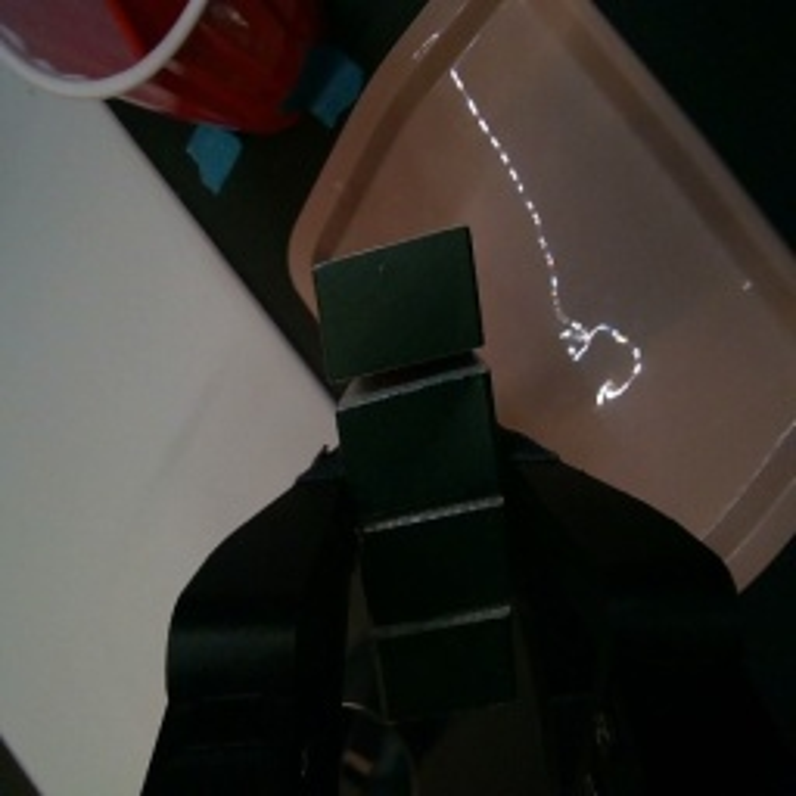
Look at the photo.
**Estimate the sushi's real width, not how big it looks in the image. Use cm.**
3.3

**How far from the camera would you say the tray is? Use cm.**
20.7

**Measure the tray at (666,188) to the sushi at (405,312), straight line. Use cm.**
16.4

